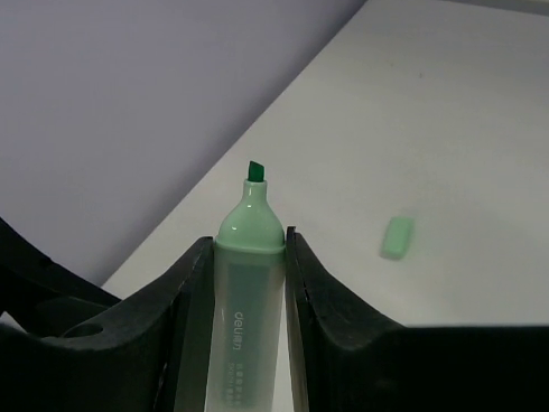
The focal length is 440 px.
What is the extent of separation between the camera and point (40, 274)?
215 mm

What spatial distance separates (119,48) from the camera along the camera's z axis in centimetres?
51.1

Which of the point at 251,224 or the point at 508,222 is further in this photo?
the point at 508,222

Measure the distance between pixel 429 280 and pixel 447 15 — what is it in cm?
39.6

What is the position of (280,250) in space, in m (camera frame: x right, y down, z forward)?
(0.002, 0.014, 0.143)

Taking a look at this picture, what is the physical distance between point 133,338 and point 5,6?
1.597 ft

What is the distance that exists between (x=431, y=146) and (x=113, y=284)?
459 mm

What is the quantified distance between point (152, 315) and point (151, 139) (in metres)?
0.538

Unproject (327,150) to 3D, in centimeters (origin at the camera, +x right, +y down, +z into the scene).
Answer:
(6.9, -7.2, 57.5)

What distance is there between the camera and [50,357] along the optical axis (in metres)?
0.041

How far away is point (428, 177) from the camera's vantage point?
1.604 feet

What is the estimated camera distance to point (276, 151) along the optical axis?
2.021ft

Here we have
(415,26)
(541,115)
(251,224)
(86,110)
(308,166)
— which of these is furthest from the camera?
(415,26)

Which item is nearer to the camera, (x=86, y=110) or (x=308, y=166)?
(x=86, y=110)

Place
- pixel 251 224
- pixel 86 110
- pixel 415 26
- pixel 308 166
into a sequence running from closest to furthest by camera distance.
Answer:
pixel 251 224 < pixel 86 110 < pixel 308 166 < pixel 415 26

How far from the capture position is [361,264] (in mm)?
469

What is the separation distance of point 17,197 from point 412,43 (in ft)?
1.812

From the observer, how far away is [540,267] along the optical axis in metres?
0.391

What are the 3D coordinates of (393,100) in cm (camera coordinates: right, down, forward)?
(15.4, -13.8, 57.1)

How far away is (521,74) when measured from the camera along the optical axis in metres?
0.505

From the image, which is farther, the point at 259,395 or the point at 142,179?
the point at 142,179

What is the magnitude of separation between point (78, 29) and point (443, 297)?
0.469 metres

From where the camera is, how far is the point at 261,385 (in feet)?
0.519
